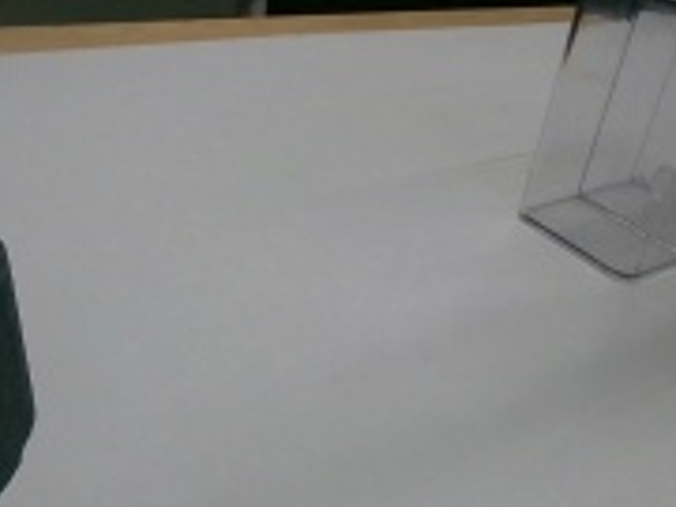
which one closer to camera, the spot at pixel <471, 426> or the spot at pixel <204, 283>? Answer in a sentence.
The spot at pixel <471, 426> is in front.

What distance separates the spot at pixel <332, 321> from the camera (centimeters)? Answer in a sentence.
The spot at pixel <332, 321> sits about 26.1 cm away.

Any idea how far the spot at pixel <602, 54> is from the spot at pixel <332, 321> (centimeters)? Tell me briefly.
Just about 14.1 cm.

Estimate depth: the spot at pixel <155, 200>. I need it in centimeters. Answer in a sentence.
The spot at pixel <155, 200> sits about 31.3 cm away.

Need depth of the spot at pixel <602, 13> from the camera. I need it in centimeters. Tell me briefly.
29.3 cm or so.

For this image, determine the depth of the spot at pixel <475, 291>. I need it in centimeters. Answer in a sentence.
It's roughly 28.9 cm from the lens.

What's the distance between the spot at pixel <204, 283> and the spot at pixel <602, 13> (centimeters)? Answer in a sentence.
I get 17.0 cm.

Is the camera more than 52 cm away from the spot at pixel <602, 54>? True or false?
False.

